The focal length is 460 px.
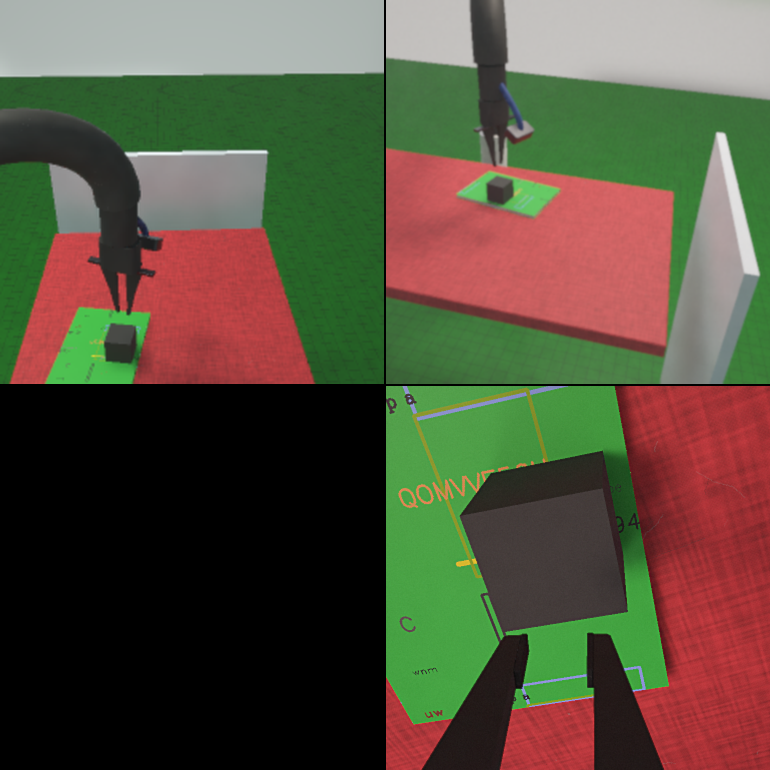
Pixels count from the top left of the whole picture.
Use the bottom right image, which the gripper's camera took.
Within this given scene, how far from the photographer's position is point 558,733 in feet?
0.964

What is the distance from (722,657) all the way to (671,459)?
119mm

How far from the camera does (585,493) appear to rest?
5.98 inches

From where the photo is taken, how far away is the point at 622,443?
0.192 meters

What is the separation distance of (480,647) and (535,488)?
0.114 m

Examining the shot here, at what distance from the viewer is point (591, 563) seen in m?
0.165

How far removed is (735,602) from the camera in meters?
0.239

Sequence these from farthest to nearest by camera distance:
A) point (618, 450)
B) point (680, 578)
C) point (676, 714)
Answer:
point (676, 714), point (680, 578), point (618, 450)

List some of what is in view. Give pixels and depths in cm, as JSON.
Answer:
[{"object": "cube", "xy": [548, 542], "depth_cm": 16.1}, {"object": "book", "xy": [430, 557], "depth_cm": 22.4}]

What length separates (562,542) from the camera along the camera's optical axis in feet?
0.529

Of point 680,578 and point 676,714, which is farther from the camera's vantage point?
point 676,714

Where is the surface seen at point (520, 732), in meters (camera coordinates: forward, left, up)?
(0.295, 0.037, -0.099)

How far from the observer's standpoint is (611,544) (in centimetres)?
16.1

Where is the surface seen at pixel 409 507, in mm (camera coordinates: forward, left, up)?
(211, 76, 32)

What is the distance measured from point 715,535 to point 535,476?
95mm

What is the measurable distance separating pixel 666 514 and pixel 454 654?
0.136 m

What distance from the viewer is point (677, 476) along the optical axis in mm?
208

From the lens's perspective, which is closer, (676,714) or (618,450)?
(618,450)
